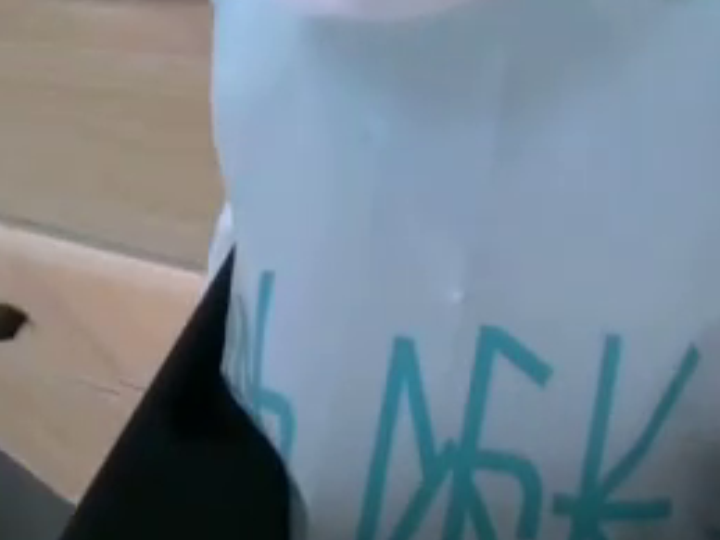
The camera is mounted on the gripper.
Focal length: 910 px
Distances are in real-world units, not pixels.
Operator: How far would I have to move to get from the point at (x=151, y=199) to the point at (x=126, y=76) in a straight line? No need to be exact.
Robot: About 9 centimeters, straight-line.
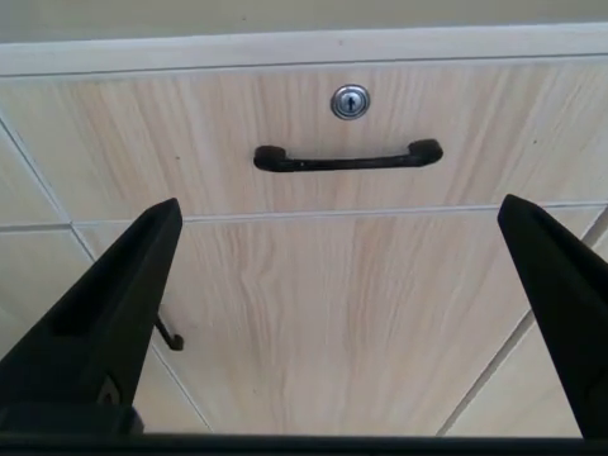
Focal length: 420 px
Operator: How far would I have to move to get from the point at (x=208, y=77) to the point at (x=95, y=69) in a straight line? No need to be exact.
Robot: About 6 centimeters, straight-line.
